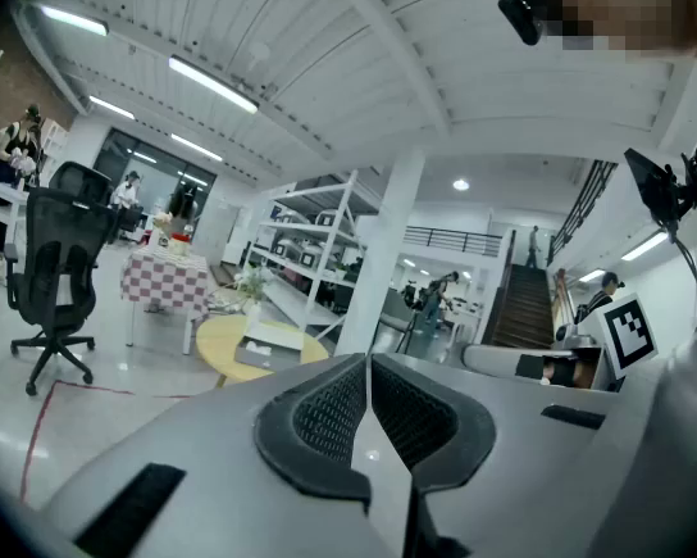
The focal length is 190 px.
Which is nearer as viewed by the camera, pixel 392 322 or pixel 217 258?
pixel 392 322

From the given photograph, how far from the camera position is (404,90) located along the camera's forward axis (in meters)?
1.32

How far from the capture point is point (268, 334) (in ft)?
2.63

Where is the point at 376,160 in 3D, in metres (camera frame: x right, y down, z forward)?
(0.353, -1.584, 2.307)

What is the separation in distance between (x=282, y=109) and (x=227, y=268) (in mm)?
4255

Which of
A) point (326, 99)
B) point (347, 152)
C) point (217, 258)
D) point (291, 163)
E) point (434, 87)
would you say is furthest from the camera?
point (217, 258)

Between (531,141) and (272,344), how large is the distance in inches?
95.27

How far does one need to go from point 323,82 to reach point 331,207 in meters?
1.49

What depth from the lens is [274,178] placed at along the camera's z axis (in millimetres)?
4557

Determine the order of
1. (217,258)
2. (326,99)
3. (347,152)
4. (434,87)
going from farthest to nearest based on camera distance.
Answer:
(217,258) → (347,152) → (326,99) → (434,87)

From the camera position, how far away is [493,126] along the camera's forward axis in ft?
4.02

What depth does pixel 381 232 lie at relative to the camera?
6.083 ft

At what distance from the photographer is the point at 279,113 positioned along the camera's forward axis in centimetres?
207.5

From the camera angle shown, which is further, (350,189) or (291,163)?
(291,163)

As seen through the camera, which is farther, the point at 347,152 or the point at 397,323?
the point at 347,152

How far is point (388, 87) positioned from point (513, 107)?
119.4 cm

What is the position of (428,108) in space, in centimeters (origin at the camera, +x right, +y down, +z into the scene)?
(68.6, -149.6, 124.5)

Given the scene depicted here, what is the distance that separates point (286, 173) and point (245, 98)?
110.34 inches

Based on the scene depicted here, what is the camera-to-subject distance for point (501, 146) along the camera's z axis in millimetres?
1207

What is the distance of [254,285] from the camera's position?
3.090ft

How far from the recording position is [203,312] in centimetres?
145.8

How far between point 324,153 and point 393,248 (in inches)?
83.75

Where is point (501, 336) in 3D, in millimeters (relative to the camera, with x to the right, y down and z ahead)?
(2807, 1145, 2960)
